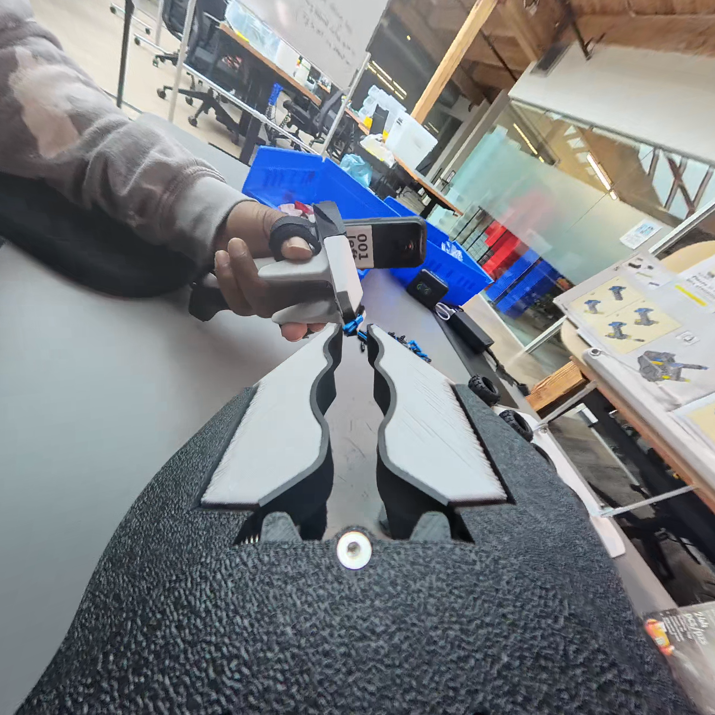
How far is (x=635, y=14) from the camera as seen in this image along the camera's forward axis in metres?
3.588

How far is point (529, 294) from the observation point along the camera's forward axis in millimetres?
4637

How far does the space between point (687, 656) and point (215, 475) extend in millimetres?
492

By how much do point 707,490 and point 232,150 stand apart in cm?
347.6

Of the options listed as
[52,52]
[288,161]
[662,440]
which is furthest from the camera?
[288,161]

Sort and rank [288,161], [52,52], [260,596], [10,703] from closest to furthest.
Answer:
[260,596] < [10,703] < [52,52] < [288,161]

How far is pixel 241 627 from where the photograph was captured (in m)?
0.043

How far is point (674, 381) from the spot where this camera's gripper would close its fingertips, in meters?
0.424

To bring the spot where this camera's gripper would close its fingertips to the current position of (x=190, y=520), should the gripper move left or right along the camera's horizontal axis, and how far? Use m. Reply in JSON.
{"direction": "left", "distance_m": 0.033}

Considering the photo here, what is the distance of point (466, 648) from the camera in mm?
41

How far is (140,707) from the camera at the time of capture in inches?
1.45

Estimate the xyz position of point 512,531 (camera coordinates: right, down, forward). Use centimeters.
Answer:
(3.0, 3.4, 5.8)

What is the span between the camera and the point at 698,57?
3.126m

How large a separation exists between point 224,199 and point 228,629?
0.283 metres

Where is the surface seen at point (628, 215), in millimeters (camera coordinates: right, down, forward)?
(3119, -1629, 3448)

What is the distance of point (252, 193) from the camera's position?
44.0cm

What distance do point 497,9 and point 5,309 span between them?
720.7cm

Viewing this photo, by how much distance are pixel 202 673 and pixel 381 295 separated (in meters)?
0.550

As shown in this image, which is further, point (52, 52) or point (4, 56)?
point (52, 52)

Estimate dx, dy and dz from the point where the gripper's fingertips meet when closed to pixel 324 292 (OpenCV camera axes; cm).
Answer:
(-2.4, -3.4, 6.8)

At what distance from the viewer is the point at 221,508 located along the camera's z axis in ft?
0.204

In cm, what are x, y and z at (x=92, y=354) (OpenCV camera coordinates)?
(-17.8, -0.2, 20.2)

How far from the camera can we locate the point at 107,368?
0.202 m

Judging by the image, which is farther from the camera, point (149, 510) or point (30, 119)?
point (30, 119)

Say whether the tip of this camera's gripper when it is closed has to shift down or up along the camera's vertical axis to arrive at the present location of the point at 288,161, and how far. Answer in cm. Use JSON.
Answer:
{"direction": "up", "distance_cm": 29.6}

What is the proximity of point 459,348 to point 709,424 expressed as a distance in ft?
1.138

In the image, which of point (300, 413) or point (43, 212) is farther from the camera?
point (43, 212)
